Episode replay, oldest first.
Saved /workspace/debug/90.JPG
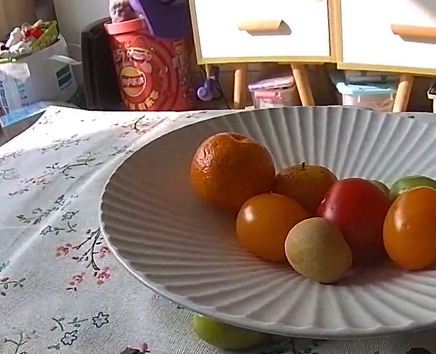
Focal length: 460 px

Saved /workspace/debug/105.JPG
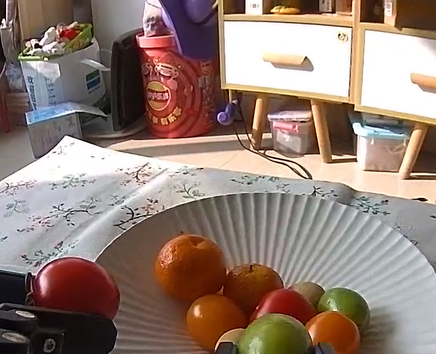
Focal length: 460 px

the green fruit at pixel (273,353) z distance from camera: 0.12 metres
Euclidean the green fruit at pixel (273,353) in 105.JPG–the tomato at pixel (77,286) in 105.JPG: 0.08 metres
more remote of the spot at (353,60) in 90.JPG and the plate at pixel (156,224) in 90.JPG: the spot at (353,60) in 90.JPG
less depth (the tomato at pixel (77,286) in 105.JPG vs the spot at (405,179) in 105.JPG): the tomato at pixel (77,286) in 105.JPG
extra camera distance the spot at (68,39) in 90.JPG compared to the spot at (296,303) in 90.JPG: 1.55 metres
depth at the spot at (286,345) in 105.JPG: 0.12 metres
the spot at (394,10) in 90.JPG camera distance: 0.94 metres
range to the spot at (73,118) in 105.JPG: 1.47 metres
